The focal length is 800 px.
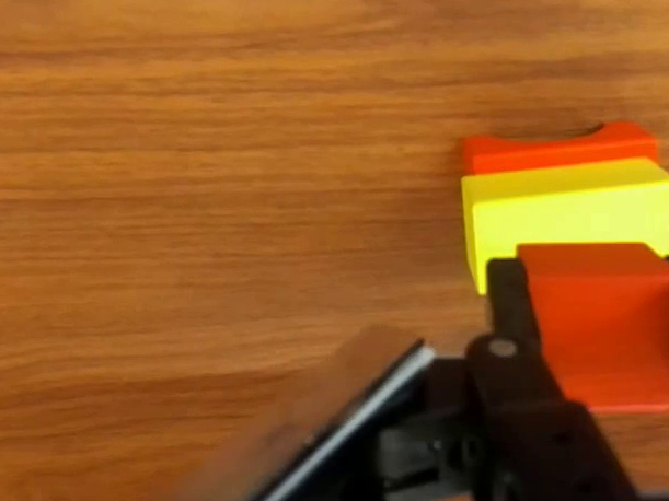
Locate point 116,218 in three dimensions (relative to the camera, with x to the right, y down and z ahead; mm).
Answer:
(-74, -12, 297)

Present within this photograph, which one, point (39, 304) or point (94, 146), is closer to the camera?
point (94, 146)

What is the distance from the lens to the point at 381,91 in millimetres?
275

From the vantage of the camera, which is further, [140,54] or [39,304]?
[39,304]

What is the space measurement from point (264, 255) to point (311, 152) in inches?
1.67

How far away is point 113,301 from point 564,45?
185 millimetres

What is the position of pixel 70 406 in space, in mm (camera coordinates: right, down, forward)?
(-97, 59, 326)

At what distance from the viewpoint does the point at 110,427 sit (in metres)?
0.329

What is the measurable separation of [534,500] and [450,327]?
0.222m

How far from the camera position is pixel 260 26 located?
0.270 meters

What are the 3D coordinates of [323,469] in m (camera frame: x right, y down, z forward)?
(-0.001, 0.027, 0.101)

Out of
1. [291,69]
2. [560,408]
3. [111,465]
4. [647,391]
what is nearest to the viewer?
[560,408]

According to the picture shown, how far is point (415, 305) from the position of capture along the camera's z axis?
11.94 inches

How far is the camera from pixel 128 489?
0.339 metres

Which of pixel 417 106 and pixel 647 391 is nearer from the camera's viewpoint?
pixel 647 391

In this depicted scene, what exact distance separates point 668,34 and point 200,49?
158mm

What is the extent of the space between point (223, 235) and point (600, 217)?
136 mm

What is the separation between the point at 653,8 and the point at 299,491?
22.5cm

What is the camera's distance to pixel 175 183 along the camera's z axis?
291 millimetres

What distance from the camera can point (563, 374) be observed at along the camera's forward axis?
161 millimetres

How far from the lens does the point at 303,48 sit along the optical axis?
0.271 m

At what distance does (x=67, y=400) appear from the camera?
32.5 centimetres

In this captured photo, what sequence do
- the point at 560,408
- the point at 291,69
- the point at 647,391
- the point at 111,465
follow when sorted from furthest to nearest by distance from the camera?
1. the point at 111,465
2. the point at 291,69
3. the point at 647,391
4. the point at 560,408
